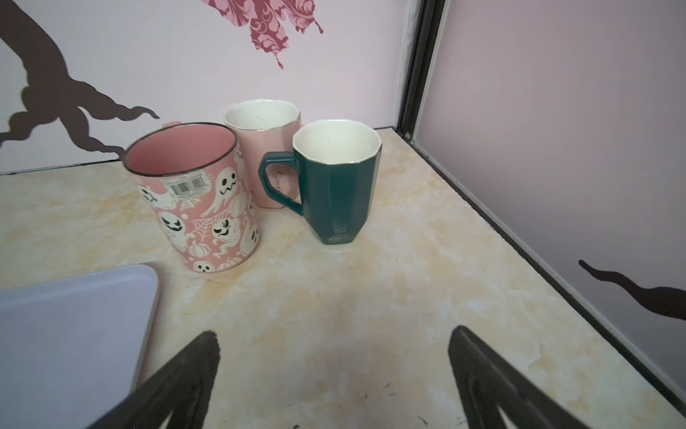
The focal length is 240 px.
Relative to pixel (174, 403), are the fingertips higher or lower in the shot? higher
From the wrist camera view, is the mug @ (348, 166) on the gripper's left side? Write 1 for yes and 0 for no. 0
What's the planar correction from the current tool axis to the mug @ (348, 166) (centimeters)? right: 1.1 cm, up: 2.4 cm
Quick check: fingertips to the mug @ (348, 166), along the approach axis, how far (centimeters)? 14.0 cm
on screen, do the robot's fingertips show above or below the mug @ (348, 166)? below
